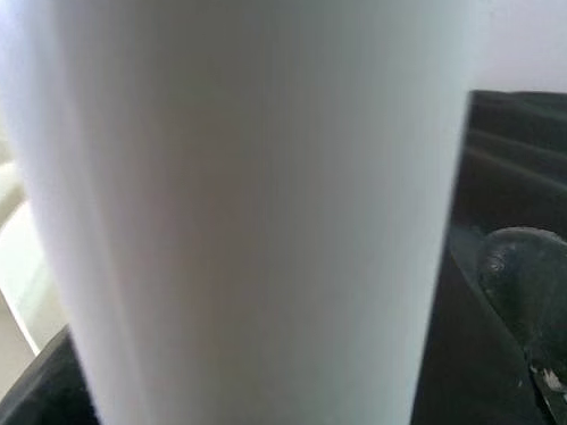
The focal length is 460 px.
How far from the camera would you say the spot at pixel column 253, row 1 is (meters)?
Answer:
0.045
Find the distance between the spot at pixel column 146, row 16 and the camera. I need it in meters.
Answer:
0.046
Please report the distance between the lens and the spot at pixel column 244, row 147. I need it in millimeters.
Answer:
50
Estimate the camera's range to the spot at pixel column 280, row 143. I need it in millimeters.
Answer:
51
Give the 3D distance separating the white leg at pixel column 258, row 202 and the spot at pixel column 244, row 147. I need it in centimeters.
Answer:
0.7
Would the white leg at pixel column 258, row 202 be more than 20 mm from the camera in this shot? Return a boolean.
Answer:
true
